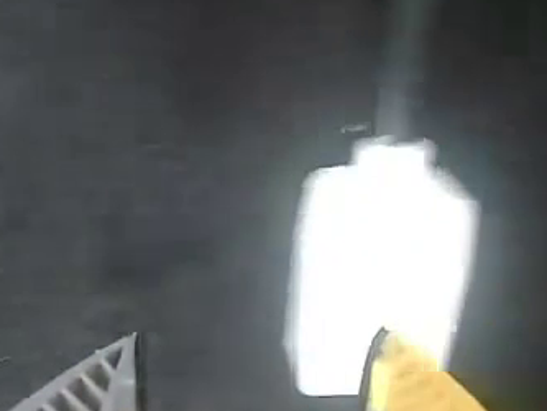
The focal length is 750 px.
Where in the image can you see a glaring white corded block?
[380,268]

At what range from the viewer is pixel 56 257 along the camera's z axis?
166 millimetres

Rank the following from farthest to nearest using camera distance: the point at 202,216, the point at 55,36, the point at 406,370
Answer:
the point at 202,216 > the point at 55,36 > the point at 406,370

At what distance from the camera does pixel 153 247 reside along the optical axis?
0.551 ft

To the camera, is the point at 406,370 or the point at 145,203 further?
the point at 145,203

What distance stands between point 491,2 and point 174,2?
6.2 centimetres

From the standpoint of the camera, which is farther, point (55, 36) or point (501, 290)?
point (501, 290)

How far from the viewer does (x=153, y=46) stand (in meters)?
0.148

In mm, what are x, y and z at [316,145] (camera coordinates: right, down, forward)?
(9, -13, 162)

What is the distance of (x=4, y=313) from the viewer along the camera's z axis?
0.171 metres

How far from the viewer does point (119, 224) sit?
0.164 metres

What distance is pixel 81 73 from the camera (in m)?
0.149

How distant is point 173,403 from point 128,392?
0.262ft

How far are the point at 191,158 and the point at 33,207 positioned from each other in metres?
0.036

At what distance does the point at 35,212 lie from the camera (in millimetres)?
161

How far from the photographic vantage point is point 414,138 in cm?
16.4

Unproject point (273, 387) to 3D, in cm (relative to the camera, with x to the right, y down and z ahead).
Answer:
(0.0, 4.7, 19.0)
